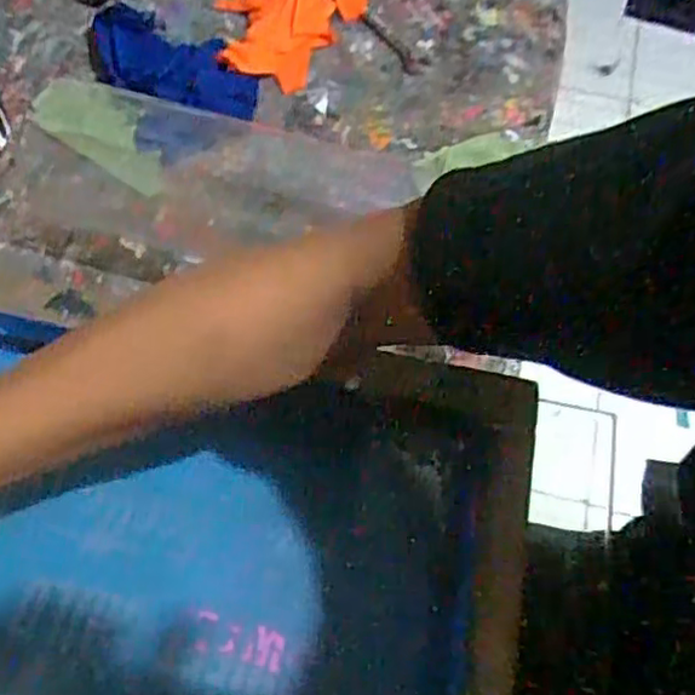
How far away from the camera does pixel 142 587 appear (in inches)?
16.33

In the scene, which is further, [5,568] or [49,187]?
[49,187]

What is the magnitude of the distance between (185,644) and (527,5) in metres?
0.57

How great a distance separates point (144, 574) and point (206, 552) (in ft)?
0.12

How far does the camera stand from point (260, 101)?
0.58m

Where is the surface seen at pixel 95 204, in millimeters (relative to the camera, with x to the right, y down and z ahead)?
(-182, -100, 525)

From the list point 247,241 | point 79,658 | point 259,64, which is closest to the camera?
point 79,658

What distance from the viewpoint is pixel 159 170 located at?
1.783 feet

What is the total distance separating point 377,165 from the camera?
0.57 meters

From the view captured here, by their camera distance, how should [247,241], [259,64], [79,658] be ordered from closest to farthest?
[79,658] → [247,241] → [259,64]

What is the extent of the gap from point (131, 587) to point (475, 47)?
0.50m

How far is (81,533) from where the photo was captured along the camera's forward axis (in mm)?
423

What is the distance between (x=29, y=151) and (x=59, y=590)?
0.33 meters

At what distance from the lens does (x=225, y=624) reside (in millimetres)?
411

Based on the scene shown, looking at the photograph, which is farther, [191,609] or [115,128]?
[115,128]

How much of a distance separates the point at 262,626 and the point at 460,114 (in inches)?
16.00

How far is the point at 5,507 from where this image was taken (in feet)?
1.39

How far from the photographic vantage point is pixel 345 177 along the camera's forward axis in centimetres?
56.3

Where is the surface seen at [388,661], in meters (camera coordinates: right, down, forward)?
(0.018, 0.170, 0.406)

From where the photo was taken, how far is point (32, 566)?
40.8cm

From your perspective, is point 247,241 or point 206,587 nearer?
point 206,587

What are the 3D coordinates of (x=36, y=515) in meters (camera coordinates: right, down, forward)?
(-0.186, 0.100, 0.423)

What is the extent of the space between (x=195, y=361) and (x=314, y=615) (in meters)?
0.17
